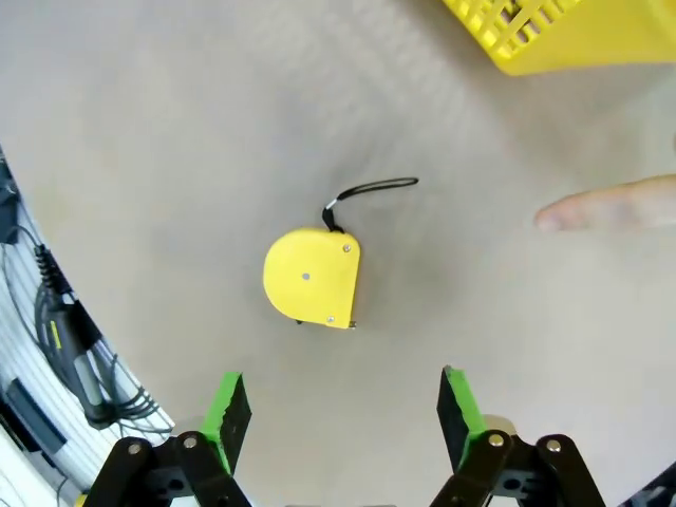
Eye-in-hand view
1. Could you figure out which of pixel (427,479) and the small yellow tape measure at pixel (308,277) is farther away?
Pixel (427,479).
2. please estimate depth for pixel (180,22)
220 mm.
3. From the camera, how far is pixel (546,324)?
248 mm.
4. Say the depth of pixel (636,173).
217 mm.
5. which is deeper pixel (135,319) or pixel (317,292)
Pixel (135,319).
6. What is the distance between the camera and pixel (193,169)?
243 mm.
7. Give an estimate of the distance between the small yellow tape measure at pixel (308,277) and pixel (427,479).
207 mm.
